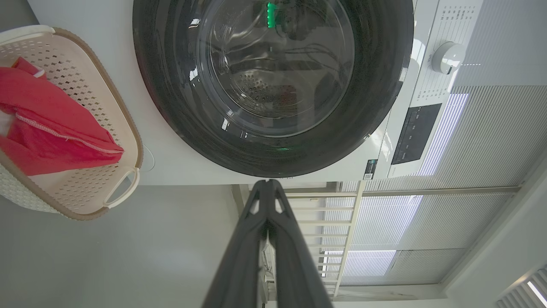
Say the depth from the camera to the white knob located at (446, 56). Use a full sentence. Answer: From the lens, the white knob located at (446, 56) is about 39.3 centimeters away.
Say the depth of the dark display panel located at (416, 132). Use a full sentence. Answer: From the lens, the dark display panel located at (416, 132) is about 50.5 centimeters away.
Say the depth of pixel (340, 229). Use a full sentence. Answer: From the lens, pixel (340, 229) is about 216.1 centimeters away.
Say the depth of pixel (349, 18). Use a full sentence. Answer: From the lens, pixel (349, 18) is about 36.2 centimeters away.
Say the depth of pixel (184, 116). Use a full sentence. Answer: From the lens, pixel (184, 116) is about 43.8 centimeters away.
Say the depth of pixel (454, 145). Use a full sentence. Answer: From the lens, pixel (454, 145) is about 153.8 centimeters away.
